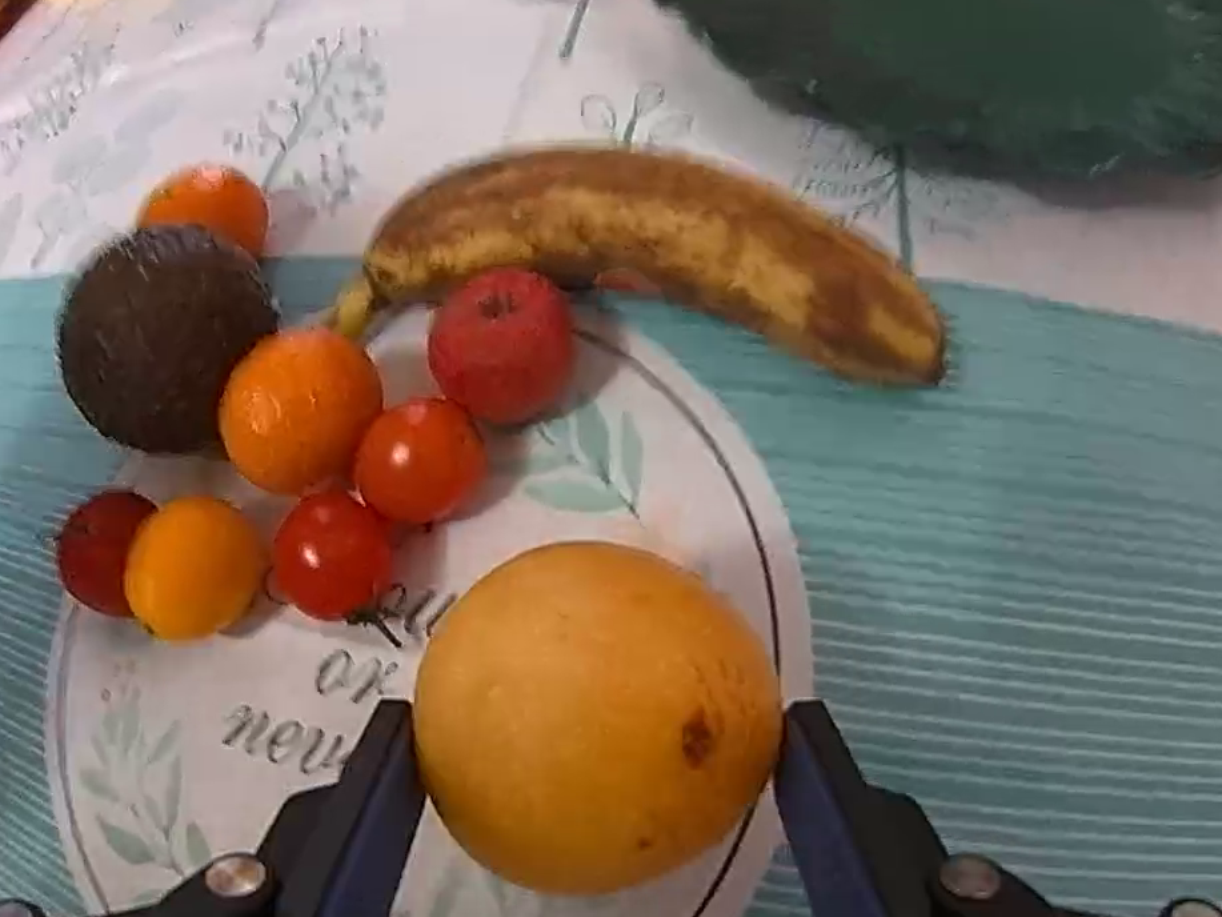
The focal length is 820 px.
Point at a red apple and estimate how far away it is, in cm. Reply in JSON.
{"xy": [499, 344], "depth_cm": 17.1}
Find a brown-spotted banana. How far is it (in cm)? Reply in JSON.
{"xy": [665, 243], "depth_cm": 17.1}
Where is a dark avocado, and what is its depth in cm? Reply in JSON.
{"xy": [164, 333], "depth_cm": 16.9}
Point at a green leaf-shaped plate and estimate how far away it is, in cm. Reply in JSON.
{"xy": [976, 1], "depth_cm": 21.9}
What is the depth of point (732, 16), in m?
0.217
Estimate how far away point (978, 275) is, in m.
0.184
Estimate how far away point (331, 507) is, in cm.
16.8
